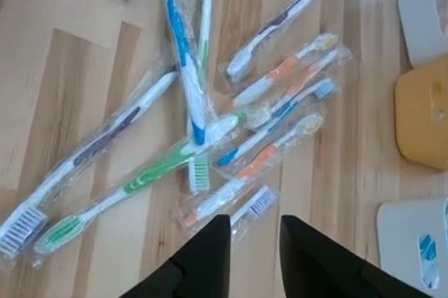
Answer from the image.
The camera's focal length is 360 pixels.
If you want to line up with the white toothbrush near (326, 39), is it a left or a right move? right
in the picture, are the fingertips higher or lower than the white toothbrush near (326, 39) lower
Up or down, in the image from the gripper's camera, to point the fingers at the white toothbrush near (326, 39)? up
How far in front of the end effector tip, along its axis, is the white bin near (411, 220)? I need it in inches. 10.3
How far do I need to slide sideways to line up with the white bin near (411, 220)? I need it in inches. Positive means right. 7.9
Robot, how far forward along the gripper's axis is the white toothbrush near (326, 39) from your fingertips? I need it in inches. 13.1
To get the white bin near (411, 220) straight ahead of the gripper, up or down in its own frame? down
